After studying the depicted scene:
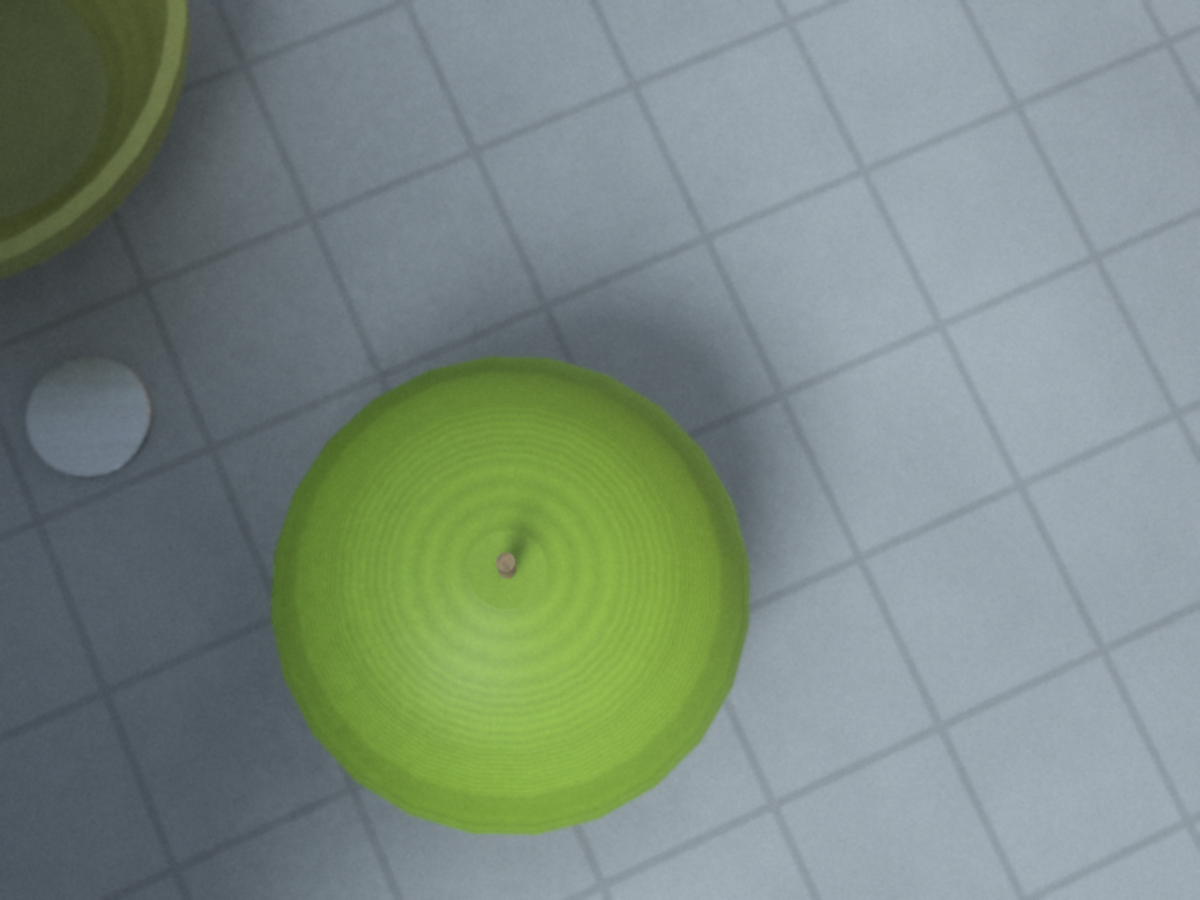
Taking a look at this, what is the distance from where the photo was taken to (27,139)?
0.288 meters

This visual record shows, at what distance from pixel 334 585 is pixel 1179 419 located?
6.52 inches

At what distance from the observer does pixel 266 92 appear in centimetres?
29.6

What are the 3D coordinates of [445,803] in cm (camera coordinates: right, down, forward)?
(-2.2, 5.1, 22.3)

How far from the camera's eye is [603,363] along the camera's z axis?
28.8cm

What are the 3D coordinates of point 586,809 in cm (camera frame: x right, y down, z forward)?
(-0.2, 5.3, 22.7)

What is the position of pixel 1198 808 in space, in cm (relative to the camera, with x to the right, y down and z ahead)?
(10.8, 6.4, 27.8)

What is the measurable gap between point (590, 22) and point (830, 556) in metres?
0.113

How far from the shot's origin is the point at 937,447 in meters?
0.288

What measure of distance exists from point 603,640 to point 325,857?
88 mm

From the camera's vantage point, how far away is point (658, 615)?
0.711 feet

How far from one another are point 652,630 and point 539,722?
0.020 meters

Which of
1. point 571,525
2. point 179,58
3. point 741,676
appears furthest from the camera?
point 741,676

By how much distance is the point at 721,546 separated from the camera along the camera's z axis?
0.749ft

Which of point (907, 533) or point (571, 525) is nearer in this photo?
point (571, 525)

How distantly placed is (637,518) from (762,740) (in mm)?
77

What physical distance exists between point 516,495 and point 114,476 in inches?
4.01

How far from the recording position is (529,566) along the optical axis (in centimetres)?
21.2

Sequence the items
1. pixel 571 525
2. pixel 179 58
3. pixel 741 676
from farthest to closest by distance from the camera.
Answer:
pixel 741 676 → pixel 179 58 → pixel 571 525

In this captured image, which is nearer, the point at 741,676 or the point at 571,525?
the point at 571,525

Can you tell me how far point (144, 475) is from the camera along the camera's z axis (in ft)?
0.924

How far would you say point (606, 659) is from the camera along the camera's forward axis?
8.40 inches
